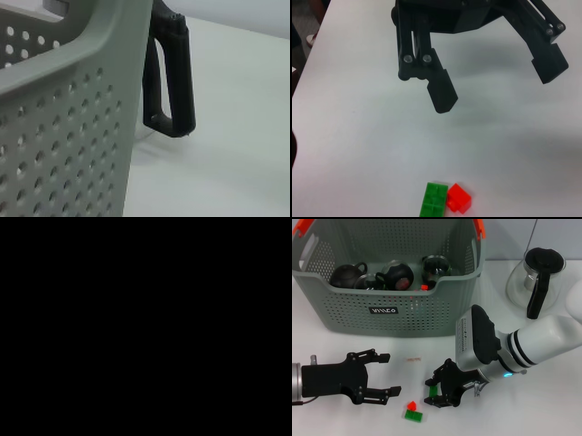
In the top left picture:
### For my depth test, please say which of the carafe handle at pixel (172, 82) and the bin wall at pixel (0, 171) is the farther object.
carafe handle

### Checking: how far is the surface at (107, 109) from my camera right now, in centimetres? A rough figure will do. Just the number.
29

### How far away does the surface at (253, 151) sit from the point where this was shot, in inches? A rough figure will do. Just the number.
21

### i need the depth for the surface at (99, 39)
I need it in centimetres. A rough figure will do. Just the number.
25

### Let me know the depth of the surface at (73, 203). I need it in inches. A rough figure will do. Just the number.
11

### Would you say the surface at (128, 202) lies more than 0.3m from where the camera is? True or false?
true

